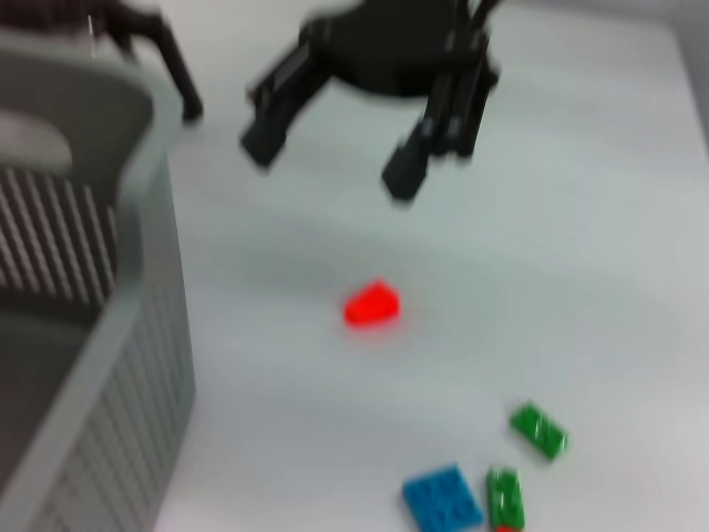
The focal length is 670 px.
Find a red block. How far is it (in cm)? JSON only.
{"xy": [374, 305], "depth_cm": 42.4}
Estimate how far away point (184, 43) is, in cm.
64.9
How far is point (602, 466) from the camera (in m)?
0.371
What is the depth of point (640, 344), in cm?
43.1
